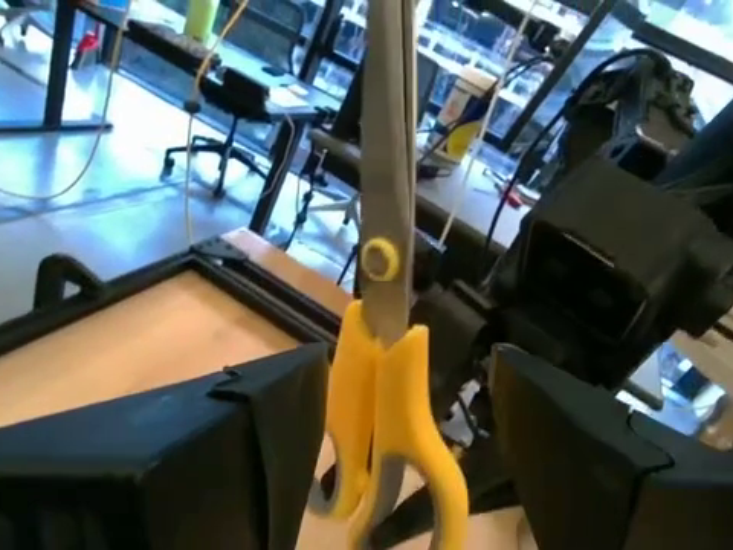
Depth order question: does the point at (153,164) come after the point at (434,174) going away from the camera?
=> Yes
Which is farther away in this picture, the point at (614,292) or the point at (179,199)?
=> point at (179,199)
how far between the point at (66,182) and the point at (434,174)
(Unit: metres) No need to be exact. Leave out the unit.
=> 2.0
